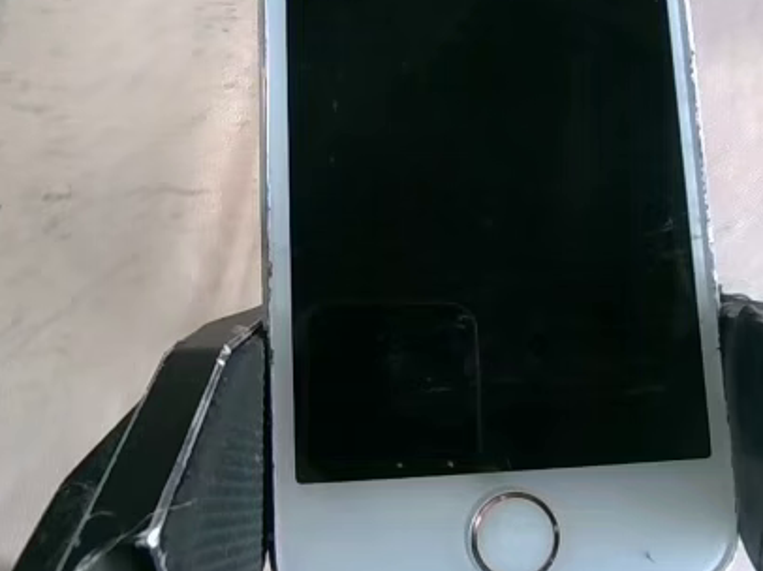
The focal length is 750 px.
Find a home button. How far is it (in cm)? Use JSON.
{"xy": [512, 536], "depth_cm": 8.5}
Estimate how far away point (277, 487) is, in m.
0.083
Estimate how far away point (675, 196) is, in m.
0.094
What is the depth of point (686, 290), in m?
0.092
